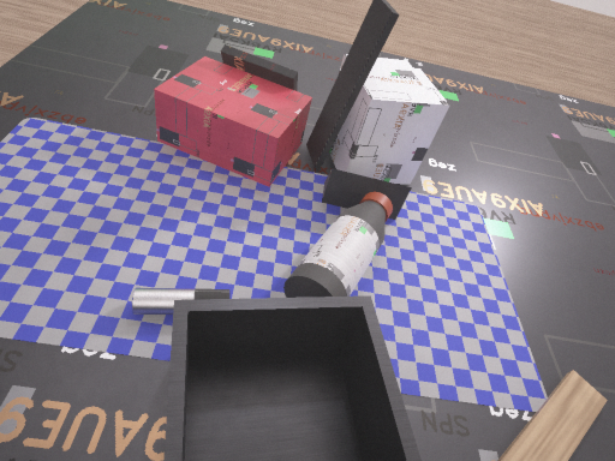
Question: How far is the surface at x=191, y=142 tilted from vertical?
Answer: 0°

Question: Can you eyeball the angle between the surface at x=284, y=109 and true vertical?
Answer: 90°

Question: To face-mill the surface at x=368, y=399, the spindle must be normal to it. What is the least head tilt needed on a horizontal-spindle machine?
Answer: 0°

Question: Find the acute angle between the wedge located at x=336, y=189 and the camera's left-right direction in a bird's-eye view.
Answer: 7°

